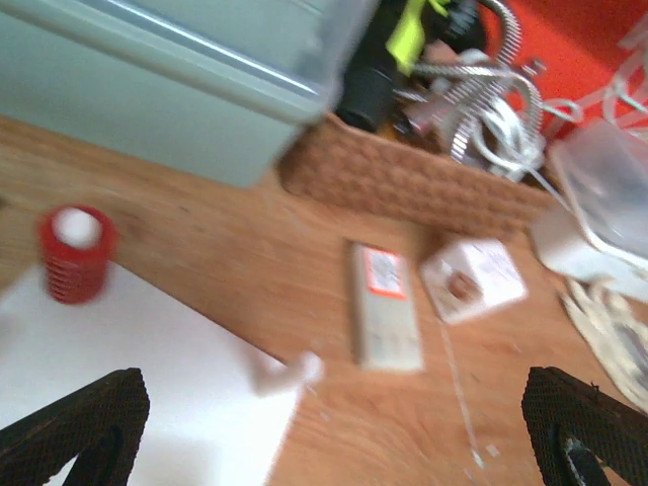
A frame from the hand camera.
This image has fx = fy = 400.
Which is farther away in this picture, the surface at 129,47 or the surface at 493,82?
the surface at 493,82

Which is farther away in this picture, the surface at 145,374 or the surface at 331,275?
the surface at 331,275

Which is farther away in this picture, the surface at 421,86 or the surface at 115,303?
the surface at 421,86

